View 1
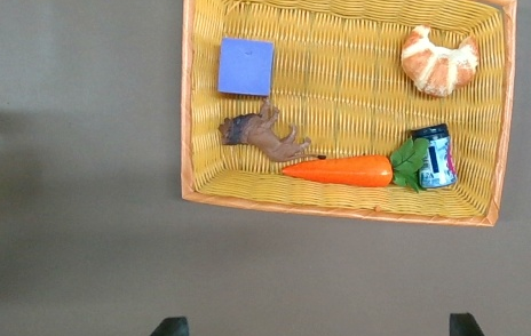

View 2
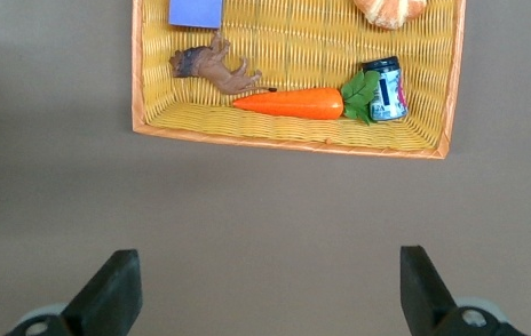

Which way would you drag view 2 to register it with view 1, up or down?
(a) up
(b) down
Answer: (b)
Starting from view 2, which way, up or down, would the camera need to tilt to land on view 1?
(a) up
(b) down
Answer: (a)
